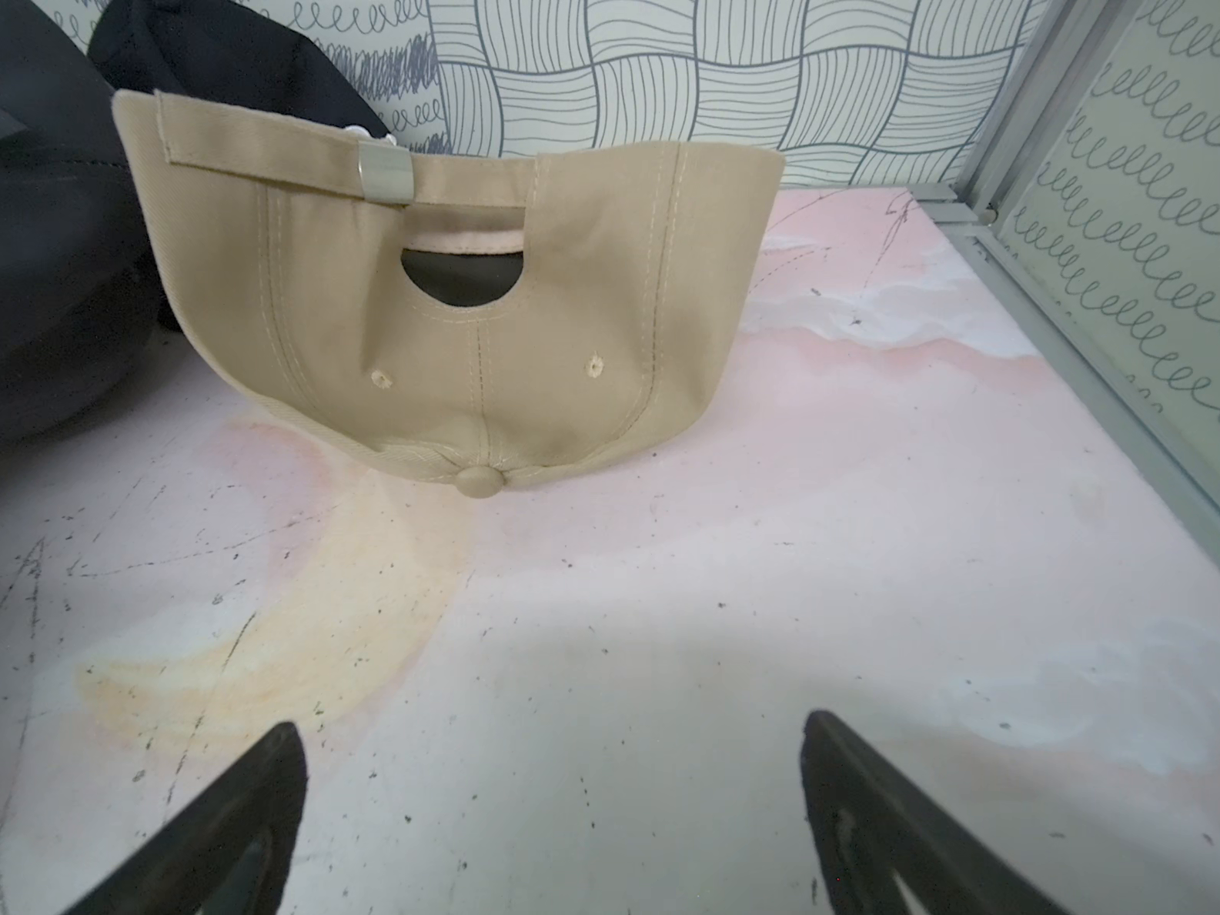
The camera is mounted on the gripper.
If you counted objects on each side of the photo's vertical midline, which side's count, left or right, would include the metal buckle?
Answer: left
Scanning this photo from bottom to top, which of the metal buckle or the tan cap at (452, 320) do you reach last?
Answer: the metal buckle
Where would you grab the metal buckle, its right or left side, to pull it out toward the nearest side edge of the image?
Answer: left
